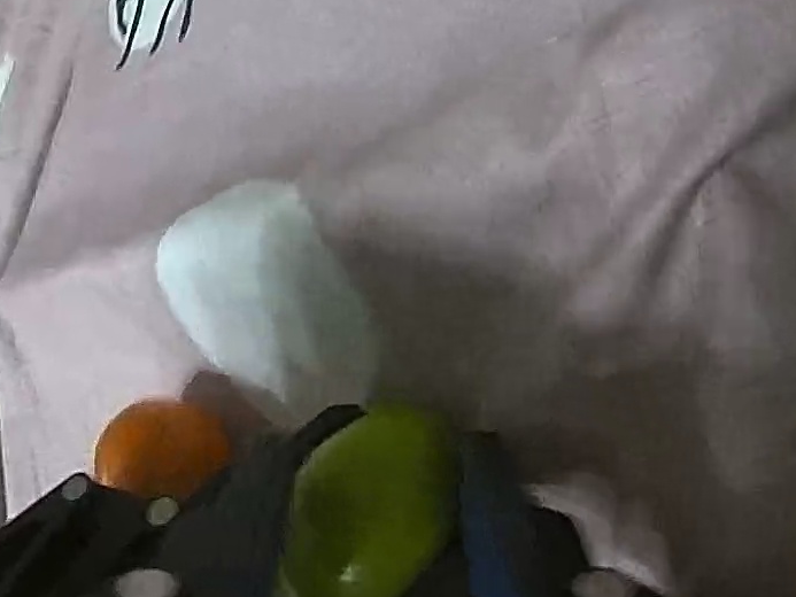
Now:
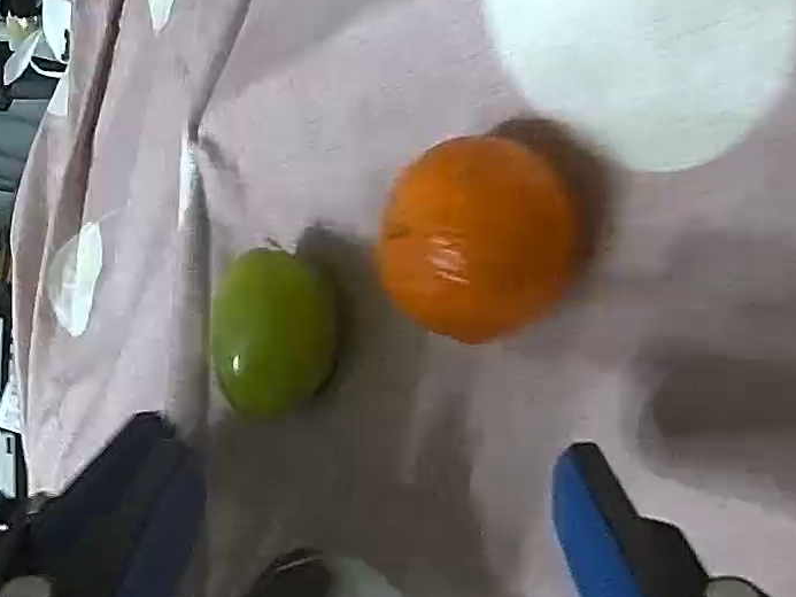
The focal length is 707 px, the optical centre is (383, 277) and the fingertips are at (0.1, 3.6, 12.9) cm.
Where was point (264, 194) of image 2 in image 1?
[48, 377]
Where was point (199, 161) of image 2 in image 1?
out of view
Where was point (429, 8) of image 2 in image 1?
[156, 247]
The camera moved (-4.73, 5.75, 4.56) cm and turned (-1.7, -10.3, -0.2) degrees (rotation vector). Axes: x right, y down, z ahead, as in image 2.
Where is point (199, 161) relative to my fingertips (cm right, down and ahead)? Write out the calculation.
Same point in image 1: out of view, so can't triangulate
Depth by eye ≈ 23.7 cm
Right of the camera ≈ -6.4 cm
Down from the camera ≈ -4.0 cm
Offset = (right, down, depth) - fingertips = (-6.4, -4.0, 23.7) - (0.1, 3.6, 12.9) = (-6.5, -7.6, 10.8) cm
Is that point where the fingertips would close? no
